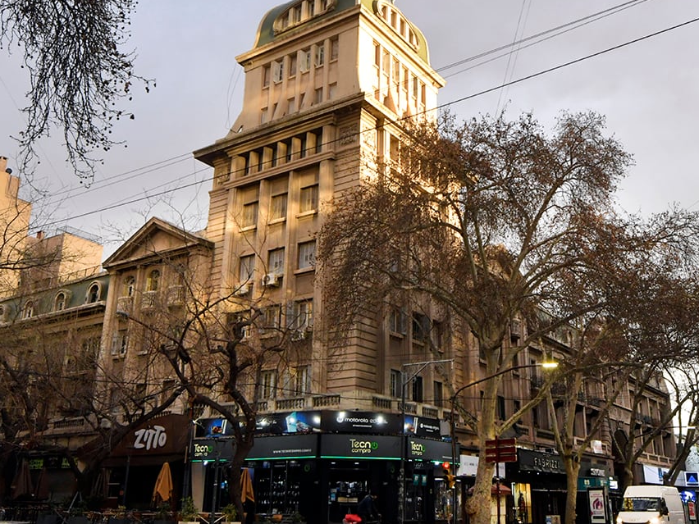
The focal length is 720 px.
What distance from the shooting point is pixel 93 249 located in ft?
199

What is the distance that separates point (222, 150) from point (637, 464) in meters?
38.1

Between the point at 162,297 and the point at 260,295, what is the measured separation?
15.4 feet

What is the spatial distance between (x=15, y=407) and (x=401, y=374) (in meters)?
19.4

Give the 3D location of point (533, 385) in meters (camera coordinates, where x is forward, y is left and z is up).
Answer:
(44.74, -11.47, -7.70)

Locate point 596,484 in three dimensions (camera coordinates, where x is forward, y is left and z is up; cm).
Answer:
(4550, -1567, -1407)

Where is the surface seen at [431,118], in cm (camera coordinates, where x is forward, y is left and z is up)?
(4145, -477, 831)

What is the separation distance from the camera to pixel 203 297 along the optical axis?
35.9 meters

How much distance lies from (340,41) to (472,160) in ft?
50.2

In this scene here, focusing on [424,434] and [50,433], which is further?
[50,433]

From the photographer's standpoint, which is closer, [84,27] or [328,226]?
[84,27]

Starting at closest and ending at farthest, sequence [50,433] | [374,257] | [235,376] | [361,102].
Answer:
[235,376]
[374,257]
[361,102]
[50,433]

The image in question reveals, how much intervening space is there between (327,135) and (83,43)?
1164 inches

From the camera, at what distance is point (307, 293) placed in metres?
34.1

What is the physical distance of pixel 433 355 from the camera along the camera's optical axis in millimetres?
34518

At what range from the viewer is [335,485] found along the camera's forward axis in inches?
1213

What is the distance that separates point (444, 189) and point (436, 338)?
38.5 feet

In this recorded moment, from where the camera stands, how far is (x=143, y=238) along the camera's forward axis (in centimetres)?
4074

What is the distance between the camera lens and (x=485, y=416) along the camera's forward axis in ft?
91.3

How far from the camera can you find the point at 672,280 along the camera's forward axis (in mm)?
29545

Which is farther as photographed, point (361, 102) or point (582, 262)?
point (361, 102)

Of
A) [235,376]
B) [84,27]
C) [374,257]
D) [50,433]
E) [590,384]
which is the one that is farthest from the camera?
[590,384]

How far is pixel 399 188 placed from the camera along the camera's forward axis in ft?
93.0
